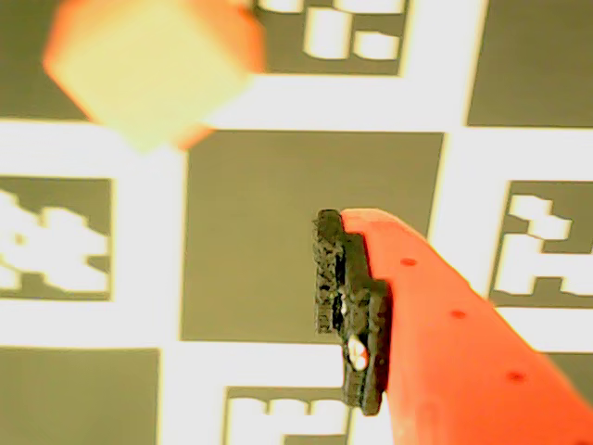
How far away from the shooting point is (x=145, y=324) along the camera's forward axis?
0.188m

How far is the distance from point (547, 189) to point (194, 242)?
10.5cm

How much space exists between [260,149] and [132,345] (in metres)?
0.077

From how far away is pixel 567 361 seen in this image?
203mm

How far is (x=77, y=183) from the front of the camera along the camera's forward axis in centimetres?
16.8

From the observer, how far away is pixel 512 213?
0.179 metres

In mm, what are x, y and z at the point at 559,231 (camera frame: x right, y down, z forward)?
(74, 4, 182)

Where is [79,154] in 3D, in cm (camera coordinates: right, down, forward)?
(-6.6, -1.8, 16.5)

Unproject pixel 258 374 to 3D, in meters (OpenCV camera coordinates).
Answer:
(-0.019, 0.051, 0.197)

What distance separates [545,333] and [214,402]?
0.370ft

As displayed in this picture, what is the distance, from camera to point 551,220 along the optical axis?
0.592 ft

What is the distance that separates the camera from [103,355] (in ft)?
0.628

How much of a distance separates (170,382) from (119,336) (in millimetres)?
23

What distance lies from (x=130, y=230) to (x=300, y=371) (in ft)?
0.234

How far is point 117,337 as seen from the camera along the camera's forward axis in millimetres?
189

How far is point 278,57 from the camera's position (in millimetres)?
158

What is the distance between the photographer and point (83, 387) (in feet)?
0.642

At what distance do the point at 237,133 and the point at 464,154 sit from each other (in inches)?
2.51
